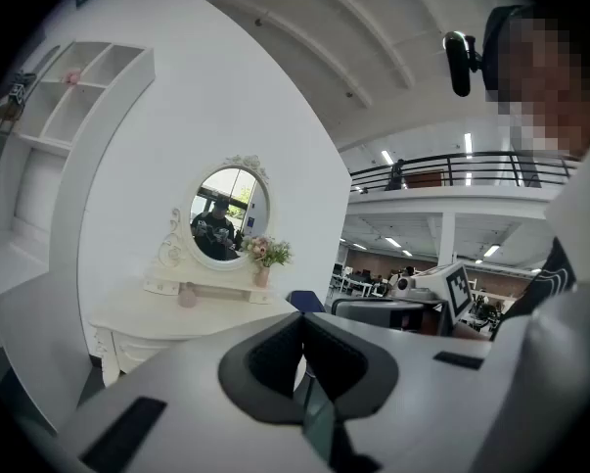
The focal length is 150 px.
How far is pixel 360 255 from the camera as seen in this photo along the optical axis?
601.3 centimetres

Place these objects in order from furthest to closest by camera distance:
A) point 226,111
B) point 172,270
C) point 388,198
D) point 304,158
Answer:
point 388,198 > point 304,158 > point 226,111 > point 172,270

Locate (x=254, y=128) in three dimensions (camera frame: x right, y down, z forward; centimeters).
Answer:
(-26.4, -70.7, 83.3)

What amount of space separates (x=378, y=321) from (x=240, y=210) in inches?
35.97

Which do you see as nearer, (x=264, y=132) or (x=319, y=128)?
(x=264, y=132)

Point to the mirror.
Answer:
(229, 213)

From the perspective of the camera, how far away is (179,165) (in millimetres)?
628

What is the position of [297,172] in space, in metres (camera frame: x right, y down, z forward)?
(0.021, -0.481, 1.066)

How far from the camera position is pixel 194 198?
69.2cm

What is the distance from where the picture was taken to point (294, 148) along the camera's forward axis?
102.8cm

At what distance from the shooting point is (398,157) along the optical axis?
3.618 m

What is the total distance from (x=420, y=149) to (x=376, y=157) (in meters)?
1.344

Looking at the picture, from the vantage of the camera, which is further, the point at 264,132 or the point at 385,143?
the point at 385,143

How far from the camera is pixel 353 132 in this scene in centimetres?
326.9

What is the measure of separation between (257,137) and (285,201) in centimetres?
46.7

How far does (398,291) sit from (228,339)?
0.233 metres

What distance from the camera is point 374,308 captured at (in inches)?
5.23

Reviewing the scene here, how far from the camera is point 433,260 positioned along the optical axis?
492.1 cm
